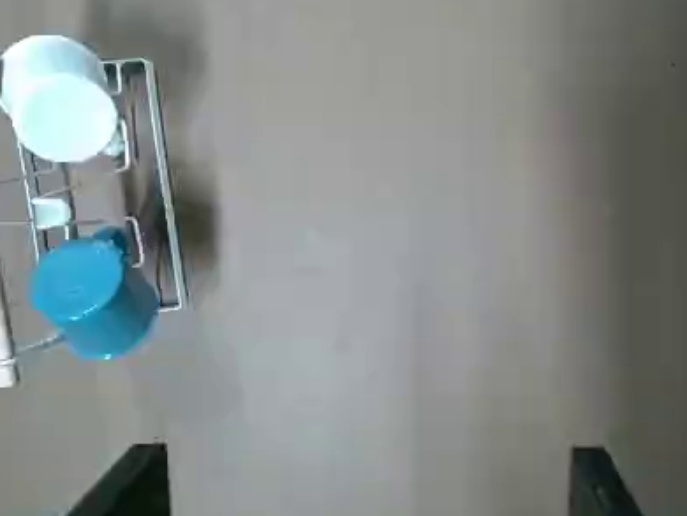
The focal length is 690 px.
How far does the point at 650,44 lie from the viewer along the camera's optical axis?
21.73 inches

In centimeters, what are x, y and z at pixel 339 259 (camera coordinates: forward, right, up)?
(62.7, -0.3, -0.1)

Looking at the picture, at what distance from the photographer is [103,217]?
65.5 centimetres

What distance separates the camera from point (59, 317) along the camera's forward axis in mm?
492

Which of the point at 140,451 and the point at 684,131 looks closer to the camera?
the point at 140,451

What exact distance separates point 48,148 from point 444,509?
0.466 m

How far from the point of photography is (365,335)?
0.636 m

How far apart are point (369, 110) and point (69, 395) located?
0.400 m

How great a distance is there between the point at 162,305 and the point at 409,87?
305 millimetres

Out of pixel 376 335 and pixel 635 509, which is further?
pixel 376 335

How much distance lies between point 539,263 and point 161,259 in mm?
348

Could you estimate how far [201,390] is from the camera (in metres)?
0.671

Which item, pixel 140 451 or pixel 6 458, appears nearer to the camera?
pixel 140 451

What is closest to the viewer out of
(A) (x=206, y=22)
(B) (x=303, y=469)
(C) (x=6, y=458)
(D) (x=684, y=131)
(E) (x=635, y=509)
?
(E) (x=635, y=509)

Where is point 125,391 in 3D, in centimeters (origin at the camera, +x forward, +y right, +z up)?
(68.3, -20.7, -12.8)

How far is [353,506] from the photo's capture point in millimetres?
667

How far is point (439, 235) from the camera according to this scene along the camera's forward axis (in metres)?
0.609

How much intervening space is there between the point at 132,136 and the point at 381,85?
0.231 meters

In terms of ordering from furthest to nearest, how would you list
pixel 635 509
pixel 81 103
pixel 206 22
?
pixel 206 22 → pixel 81 103 → pixel 635 509

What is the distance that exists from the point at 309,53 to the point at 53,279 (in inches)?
10.94

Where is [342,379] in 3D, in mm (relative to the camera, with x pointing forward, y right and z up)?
(647, 0, -113)

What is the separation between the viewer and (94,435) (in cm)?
69.6

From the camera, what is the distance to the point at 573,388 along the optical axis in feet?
2.014
